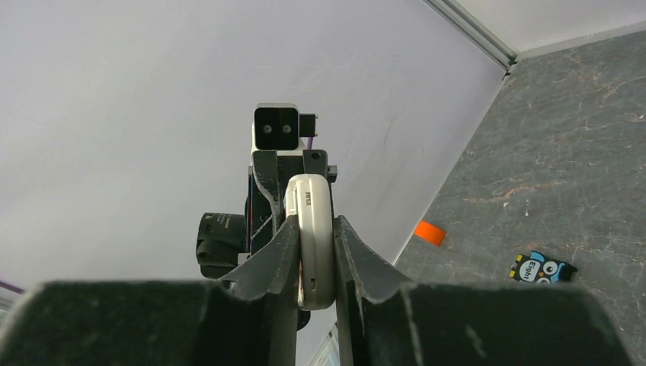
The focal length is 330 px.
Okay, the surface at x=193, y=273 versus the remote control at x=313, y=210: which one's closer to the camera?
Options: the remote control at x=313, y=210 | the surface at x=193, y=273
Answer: the remote control at x=313, y=210
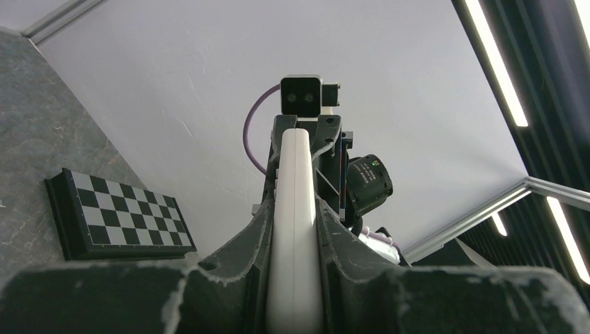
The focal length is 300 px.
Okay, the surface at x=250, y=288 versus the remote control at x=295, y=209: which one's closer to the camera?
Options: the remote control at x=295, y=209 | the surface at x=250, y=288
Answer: the surface at x=250, y=288
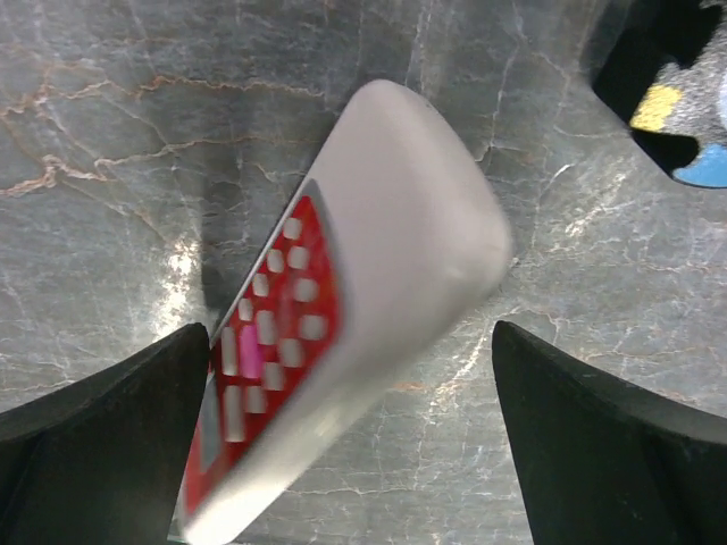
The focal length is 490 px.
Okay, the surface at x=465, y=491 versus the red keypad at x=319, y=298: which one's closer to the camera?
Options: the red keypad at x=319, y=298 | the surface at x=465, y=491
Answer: the red keypad at x=319, y=298
